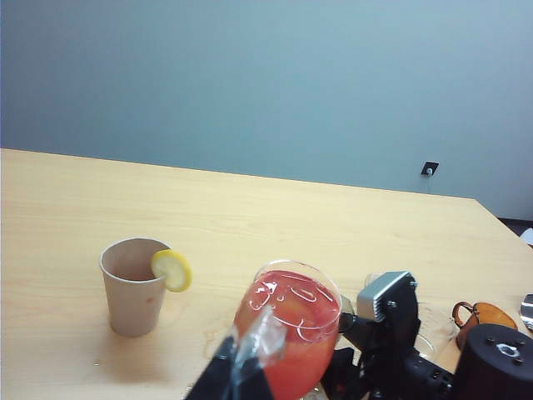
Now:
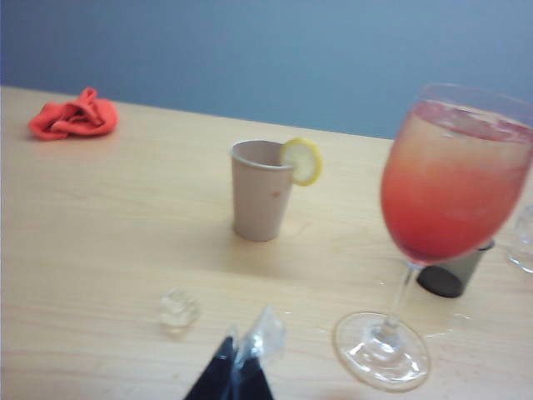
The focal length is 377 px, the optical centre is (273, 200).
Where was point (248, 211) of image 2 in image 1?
[123, 314]
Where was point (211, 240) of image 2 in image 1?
[85, 343]
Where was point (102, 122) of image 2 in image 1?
out of view
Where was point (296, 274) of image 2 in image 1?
[171, 373]
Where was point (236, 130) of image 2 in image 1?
[118, 178]
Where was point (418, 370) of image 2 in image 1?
out of view
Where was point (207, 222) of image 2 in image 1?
[82, 319]
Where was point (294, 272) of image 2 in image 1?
[169, 370]
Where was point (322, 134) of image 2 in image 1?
[210, 177]
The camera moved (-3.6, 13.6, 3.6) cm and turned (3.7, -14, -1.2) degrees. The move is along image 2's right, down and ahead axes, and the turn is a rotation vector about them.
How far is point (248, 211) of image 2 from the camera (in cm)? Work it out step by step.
Same point in image 1: (123, 314)
Lens distortion: small
Corrected for the turn = (123, 314) rotated by (-3.7, 14, 1.2) degrees = (218, 331)
Parallax in y = 331 - 211 = 120 px
Pixels from centre = 331 - 200 = 131 px
Depth = (focal length × move down - pixels from centre × move ahead) / parallax = (377 × 13.6 - 131 × 3.6) / 120 = (5127.2 - 471.6) / 120 = 4655.6 / 120 = 38.8 cm
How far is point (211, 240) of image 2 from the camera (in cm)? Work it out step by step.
Same point in image 1: (85, 343)
Lens distortion: small
Corrected for the turn = (85, 343) rotated by (-3.7, 14, 1.2) degrees = (183, 355)
Parallax in y = 355 - 240 = 115 px
Pixels from centre = 355 - 200 = 155 px
Depth = (focal length × move down - pixels from centre × move ahead) / parallax = (377 × 13.6 - 155 × 3.6) / 115 = (5127.2 - 558) / 115 = 4569.2 / 115 = 39.7 cm
